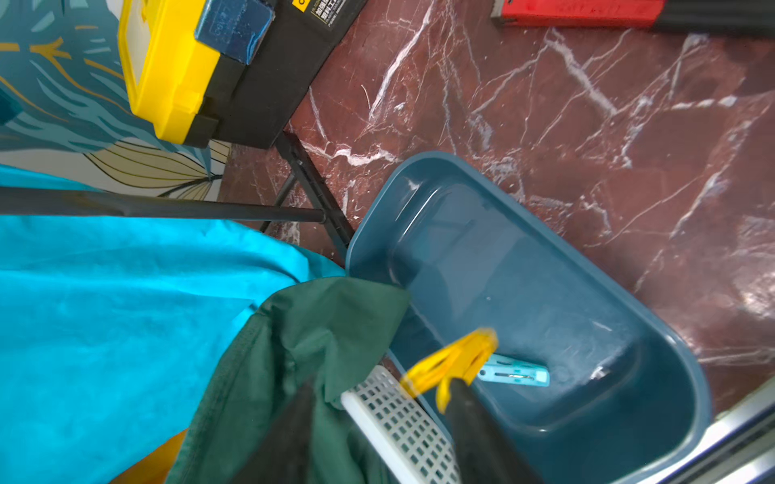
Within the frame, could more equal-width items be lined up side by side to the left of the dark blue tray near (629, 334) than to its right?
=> yes
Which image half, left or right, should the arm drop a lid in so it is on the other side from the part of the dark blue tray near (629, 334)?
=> left
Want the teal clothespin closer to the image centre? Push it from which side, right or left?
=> right
